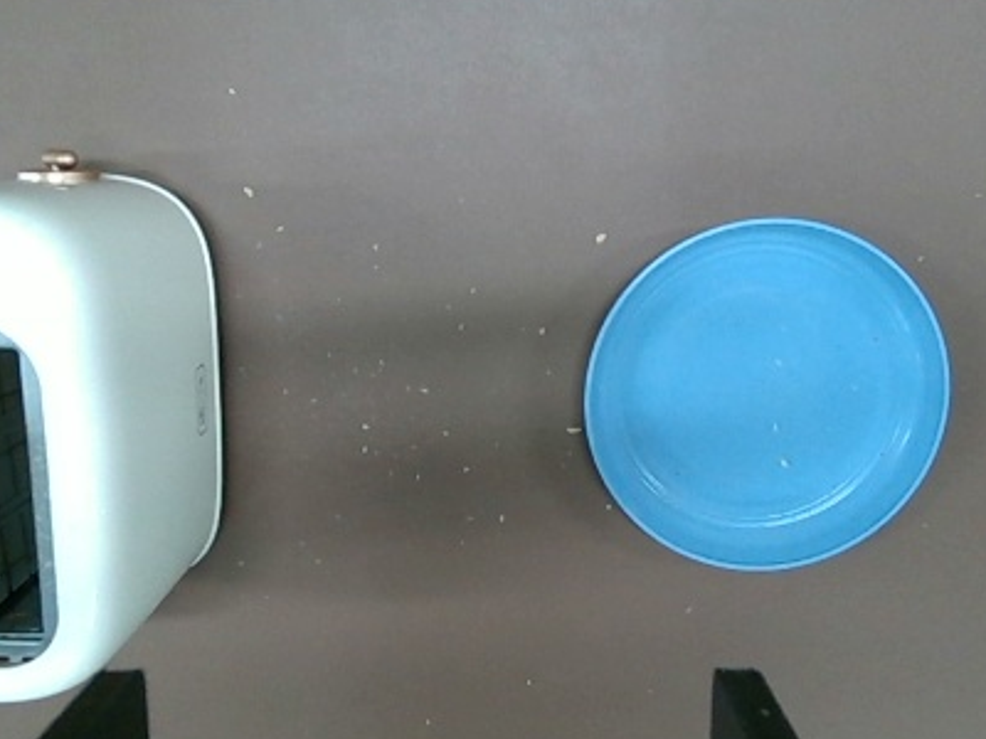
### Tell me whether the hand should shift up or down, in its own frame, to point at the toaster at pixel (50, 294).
up

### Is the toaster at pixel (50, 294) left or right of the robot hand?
left

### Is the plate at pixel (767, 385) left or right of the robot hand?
right

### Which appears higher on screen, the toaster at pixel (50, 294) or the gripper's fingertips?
the toaster at pixel (50, 294)

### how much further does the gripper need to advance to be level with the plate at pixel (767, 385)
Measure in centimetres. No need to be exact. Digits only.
37

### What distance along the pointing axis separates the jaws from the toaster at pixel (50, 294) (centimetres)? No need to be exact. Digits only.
22

